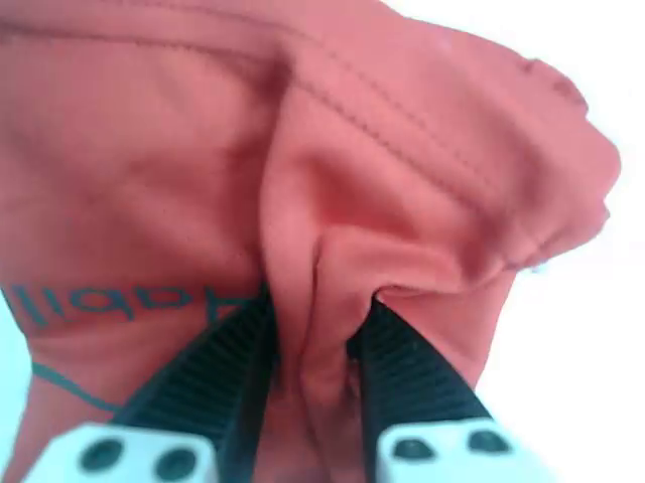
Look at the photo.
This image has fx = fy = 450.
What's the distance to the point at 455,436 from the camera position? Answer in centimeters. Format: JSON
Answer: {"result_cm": 7.6}
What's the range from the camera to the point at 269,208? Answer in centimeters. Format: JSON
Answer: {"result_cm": 11.3}
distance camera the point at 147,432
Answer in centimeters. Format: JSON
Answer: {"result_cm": 7.7}
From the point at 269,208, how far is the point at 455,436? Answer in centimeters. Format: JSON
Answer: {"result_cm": 6.6}
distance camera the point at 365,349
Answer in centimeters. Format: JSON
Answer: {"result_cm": 10.5}
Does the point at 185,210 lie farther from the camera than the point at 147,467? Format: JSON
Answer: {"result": true}
